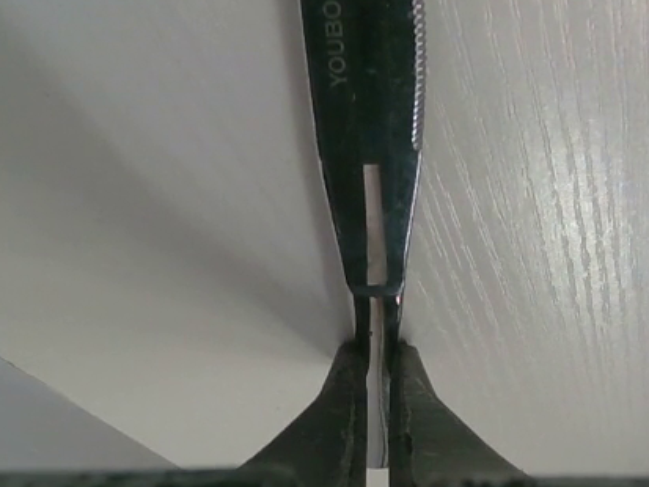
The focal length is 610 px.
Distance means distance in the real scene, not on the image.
The direct distance between the spot at [374, 346] and the spot at [579, 248] works out to 0.048 meters.
The distance of the spot at [330, 24] from the spot at [429, 0] is about 0.013 meters.
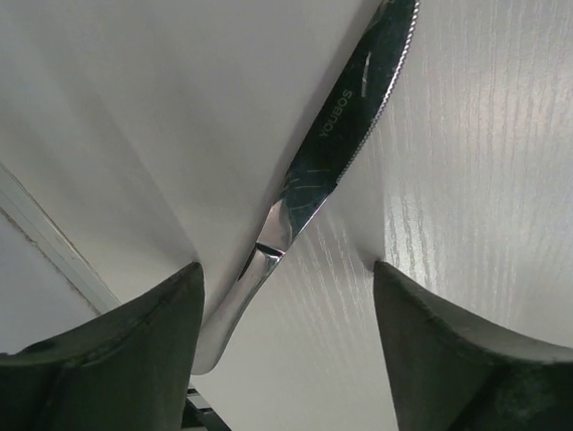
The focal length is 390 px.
The direct distance between the spot at [533, 147] and the spot at [52, 287] works out to 0.251 meters.
The distance of the spot at [452, 311] from the spot at [526, 156] is about 0.056 meters.
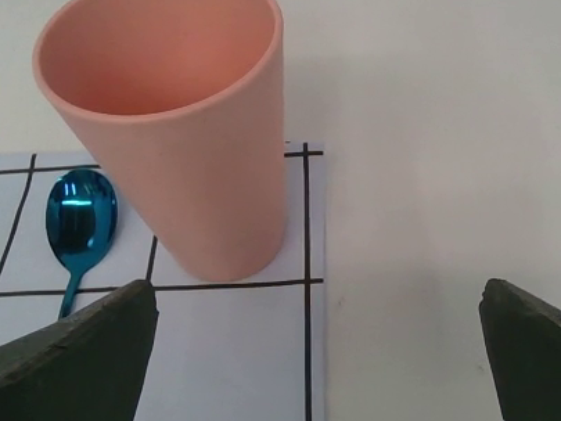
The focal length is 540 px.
The direct distance between the spot at [168, 35] and the spot at [148, 198] works out to 0.072 meters.
The distance of the spot at [225, 159] from the spot at [161, 76] is about 0.070 meters.
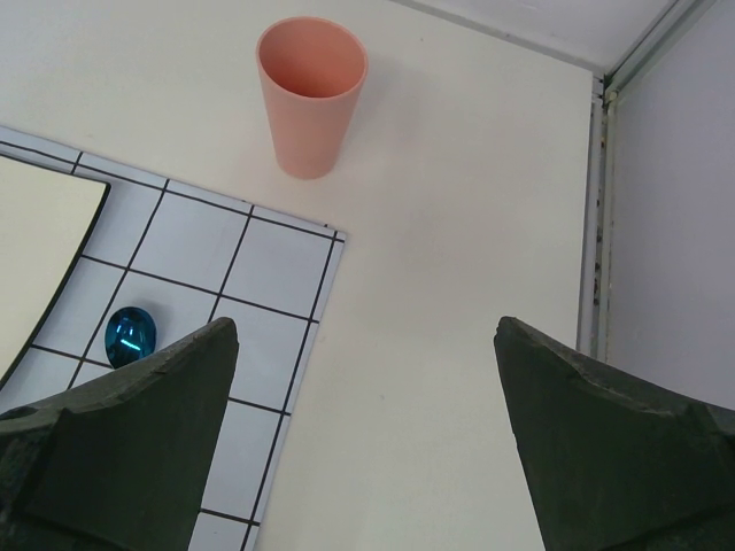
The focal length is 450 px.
The direct distance between the spot at [559, 210] and the spot at [361, 287] works out to 0.249 meters.
The distance of the spot at [594, 450] from the spot at [295, 434] is about 0.314 meters.
